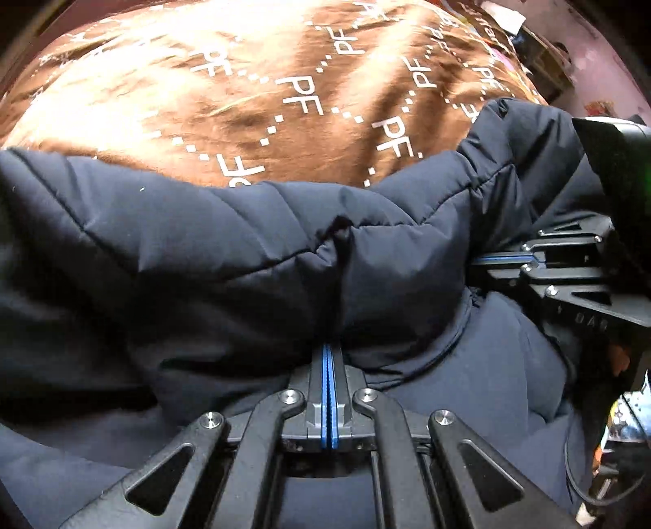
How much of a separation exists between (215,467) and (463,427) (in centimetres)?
6.7

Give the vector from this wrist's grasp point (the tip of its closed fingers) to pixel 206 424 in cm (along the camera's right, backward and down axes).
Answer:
(-3.2, 7.5, 0.5)

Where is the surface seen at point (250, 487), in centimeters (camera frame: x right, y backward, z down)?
(-1.5, -3.8, 4.4)

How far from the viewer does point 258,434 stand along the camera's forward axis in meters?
0.053

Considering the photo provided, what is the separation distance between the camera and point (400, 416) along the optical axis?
58 mm

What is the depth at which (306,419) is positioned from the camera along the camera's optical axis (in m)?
0.062

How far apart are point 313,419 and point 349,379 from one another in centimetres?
2.1

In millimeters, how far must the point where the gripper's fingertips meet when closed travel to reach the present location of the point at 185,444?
91

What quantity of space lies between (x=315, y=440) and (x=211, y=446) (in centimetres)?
2.7

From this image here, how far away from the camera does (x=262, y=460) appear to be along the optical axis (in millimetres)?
46

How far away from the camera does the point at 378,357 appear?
10.1 centimetres

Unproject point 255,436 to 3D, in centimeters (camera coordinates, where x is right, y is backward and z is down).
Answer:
(-1.7, -5.2, 3.9)

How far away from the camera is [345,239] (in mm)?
83

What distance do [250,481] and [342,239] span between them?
7.5cm

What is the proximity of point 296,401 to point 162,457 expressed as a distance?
0.042 meters

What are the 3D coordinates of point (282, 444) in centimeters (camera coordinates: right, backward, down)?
(-1.1, -5.5, 4.3)

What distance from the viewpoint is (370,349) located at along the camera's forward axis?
0.101 meters

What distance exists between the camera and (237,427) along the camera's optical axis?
59mm

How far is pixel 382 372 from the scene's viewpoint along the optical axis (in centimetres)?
10.2
